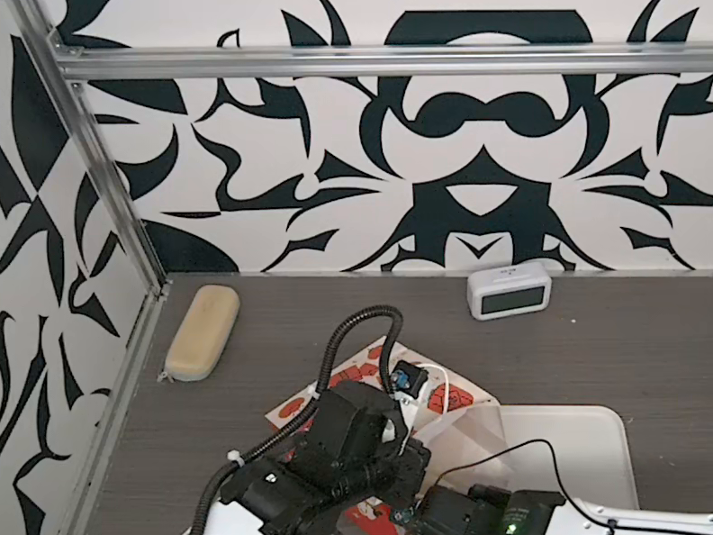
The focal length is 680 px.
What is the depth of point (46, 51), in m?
0.92
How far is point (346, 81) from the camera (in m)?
1.00
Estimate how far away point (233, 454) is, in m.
0.60
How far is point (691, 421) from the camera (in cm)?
103.7
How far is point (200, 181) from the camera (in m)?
1.12
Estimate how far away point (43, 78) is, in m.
0.95
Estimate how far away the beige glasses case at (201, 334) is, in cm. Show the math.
True size: about 18.6 cm
Edges: (179, 384), (223, 284)
Apparent size = sqrt((223 - 179)^2 + (384 - 284)^2) = 109 px
Distance = focal length * true size / apparent size = 680 * 18.6 / 109 = 116.0 cm
